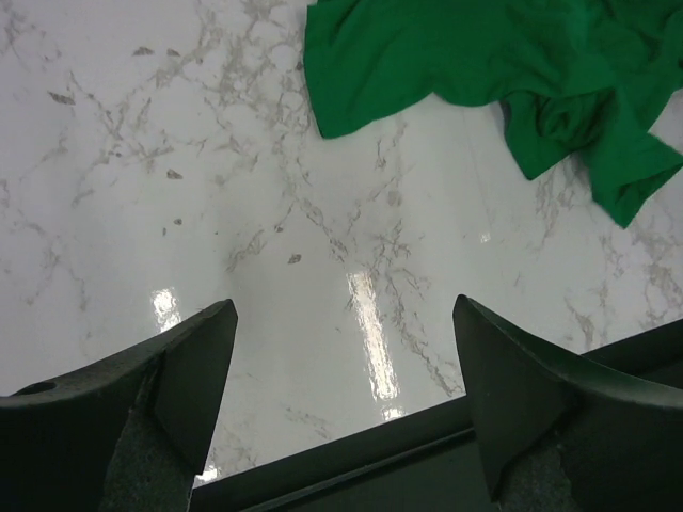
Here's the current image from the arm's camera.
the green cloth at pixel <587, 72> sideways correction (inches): right: 7.6
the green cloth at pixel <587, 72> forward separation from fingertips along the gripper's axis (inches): 9.6
